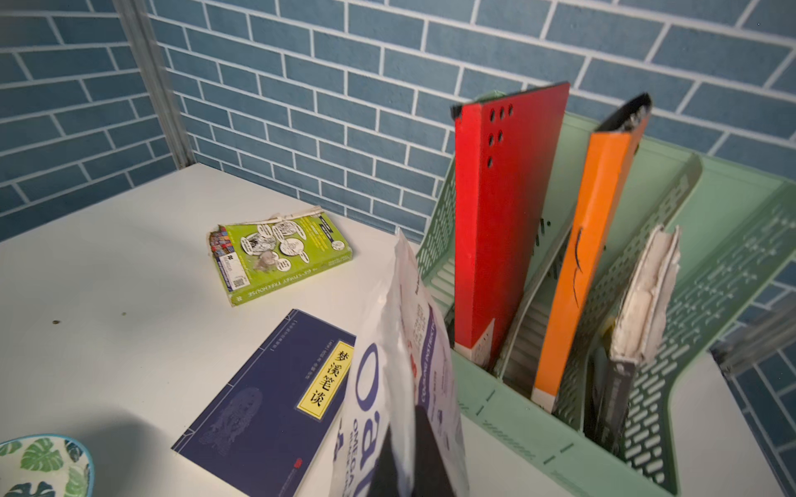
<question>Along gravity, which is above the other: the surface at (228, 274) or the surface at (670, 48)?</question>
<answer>surface at (670, 48)</answer>
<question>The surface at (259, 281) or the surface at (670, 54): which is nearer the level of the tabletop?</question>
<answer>surface at (259, 281)</answer>
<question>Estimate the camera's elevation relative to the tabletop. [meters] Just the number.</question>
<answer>0.349</answer>
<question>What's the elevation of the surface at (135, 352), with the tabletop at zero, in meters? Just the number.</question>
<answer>0.000</answer>
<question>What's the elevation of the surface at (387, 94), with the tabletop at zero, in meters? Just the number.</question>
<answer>0.239</answer>
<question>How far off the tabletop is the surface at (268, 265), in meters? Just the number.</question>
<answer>0.031</answer>
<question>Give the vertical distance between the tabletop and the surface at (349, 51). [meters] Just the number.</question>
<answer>0.286</answer>
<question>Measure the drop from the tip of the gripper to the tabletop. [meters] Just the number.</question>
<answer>0.250</answer>
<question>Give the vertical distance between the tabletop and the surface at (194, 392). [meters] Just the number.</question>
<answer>0.000</answer>
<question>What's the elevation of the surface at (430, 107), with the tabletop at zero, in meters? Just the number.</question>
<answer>0.238</answer>
